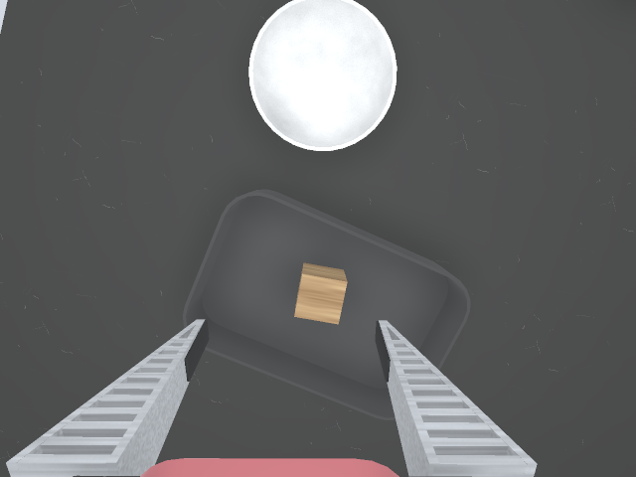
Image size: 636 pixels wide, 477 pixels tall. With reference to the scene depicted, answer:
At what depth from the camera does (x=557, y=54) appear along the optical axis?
0.323 meters

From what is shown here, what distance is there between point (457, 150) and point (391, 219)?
0.086 meters

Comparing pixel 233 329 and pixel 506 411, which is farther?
pixel 506 411

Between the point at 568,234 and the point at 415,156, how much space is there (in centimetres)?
16.7

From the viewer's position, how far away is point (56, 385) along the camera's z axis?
374mm

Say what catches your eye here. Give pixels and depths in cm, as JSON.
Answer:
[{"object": "tray", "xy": [307, 351], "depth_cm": 36.8}, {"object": "block", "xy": [321, 293], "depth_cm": 31.6}, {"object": "bowl", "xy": [322, 73], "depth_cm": 32.0}]

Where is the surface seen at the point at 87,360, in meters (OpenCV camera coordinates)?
(-0.231, 0.122, 0.370)

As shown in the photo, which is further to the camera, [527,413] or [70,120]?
[527,413]

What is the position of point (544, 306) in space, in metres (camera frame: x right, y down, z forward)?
(0.225, 0.068, 0.366)

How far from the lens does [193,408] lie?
1.250ft

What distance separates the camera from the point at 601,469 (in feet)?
1.313

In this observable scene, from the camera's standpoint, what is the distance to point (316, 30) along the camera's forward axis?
30.9cm

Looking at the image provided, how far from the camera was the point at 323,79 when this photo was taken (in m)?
0.321

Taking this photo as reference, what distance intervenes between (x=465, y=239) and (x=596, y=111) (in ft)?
0.530

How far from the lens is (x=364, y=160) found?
338 mm

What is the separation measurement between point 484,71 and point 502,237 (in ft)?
0.498

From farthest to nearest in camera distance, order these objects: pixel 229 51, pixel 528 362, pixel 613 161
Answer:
pixel 528 362, pixel 613 161, pixel 229 51

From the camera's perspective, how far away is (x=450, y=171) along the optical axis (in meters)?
0.341
